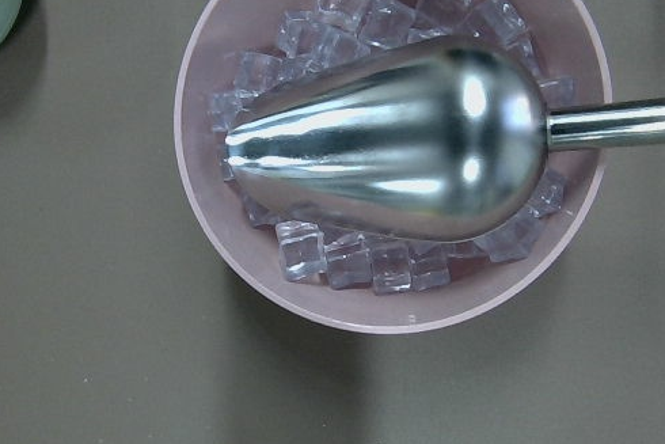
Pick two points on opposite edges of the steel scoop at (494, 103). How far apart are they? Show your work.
Physical size: about 7.3 cm
Opposite edges: (474, 40), (526, 198)
Apparent size = sqrt((526 - 474)^2 + (198 - 40)^2) = 166 px
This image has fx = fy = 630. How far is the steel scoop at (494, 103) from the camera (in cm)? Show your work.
Distance = focal length * physical size / apparent size = 630 * 7.3 / 166 = 27.7 cm
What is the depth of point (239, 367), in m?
0.39
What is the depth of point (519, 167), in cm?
26.6
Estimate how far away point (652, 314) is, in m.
0.36
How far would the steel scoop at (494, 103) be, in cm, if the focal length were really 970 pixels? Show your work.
Distance = focal length * physical size / apparent size = 970 * 7.3 / 166 = 42.7 cm
